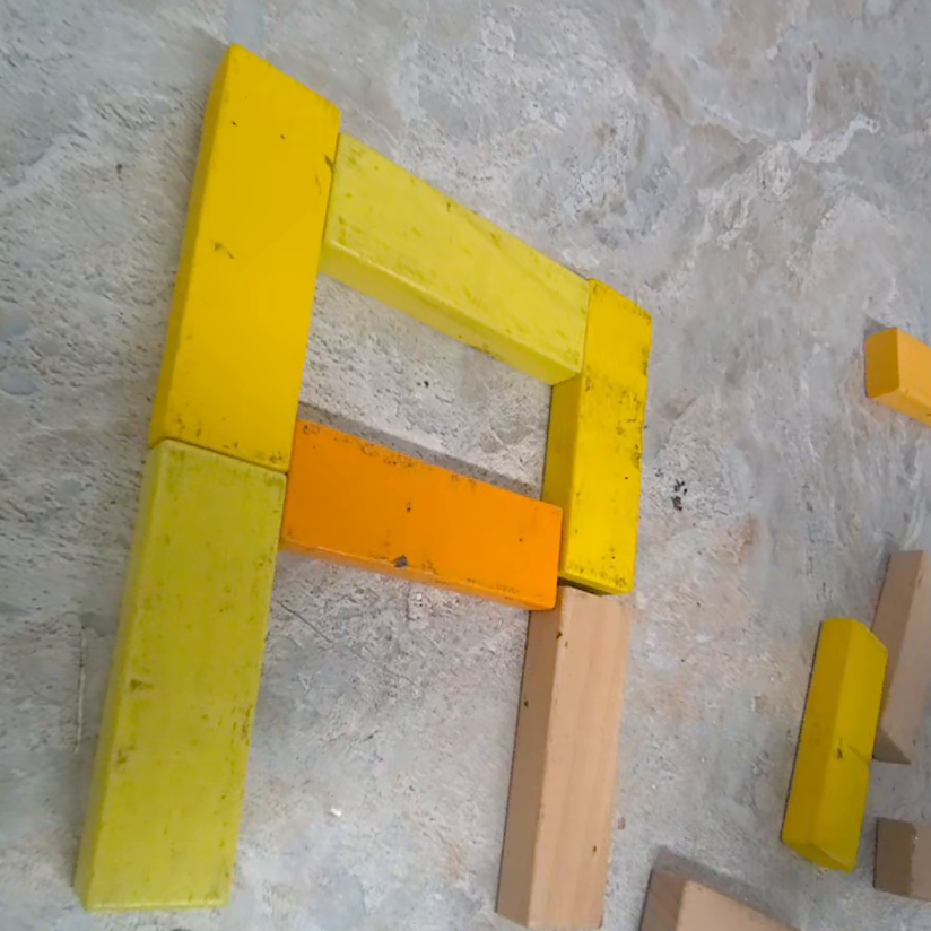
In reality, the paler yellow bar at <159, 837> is 1 inch wide.
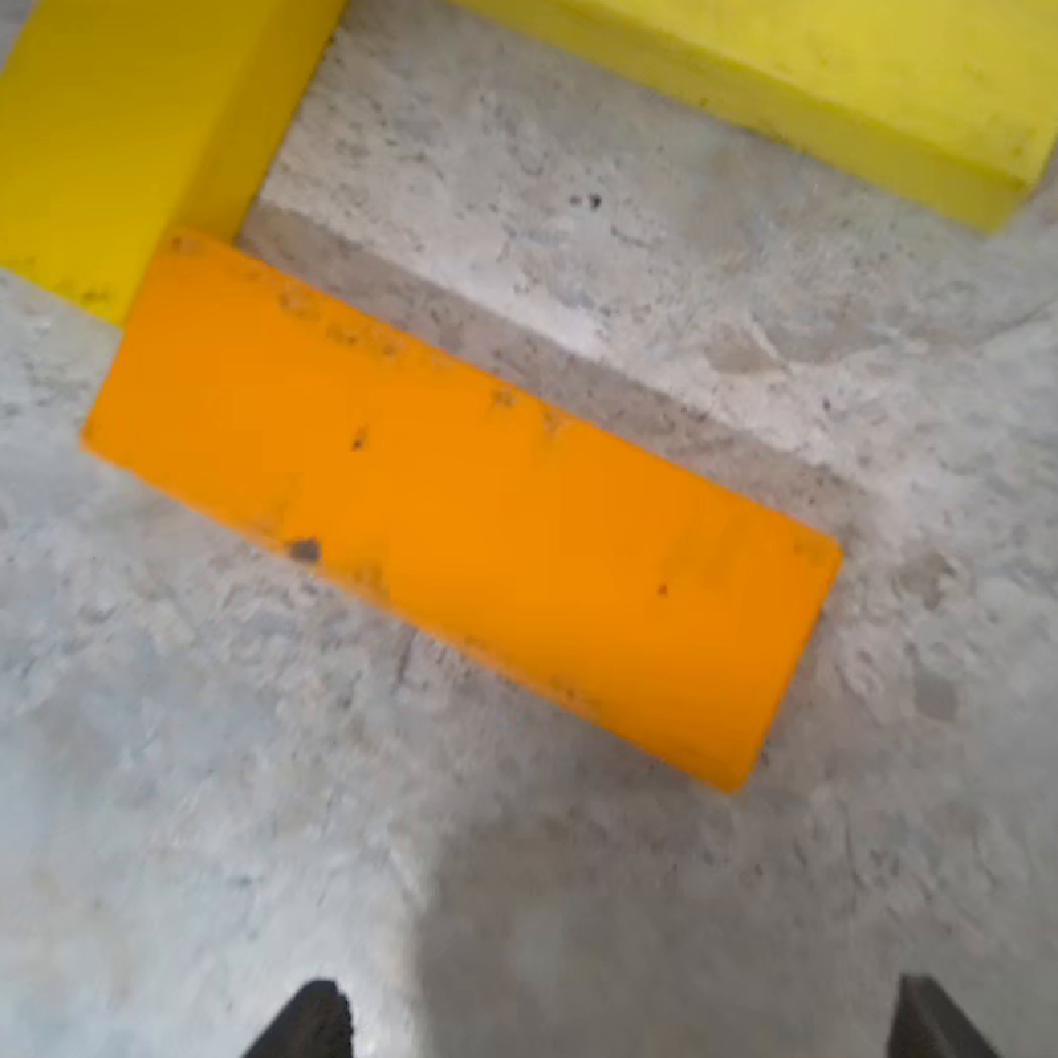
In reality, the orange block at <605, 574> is 1 inch wide.
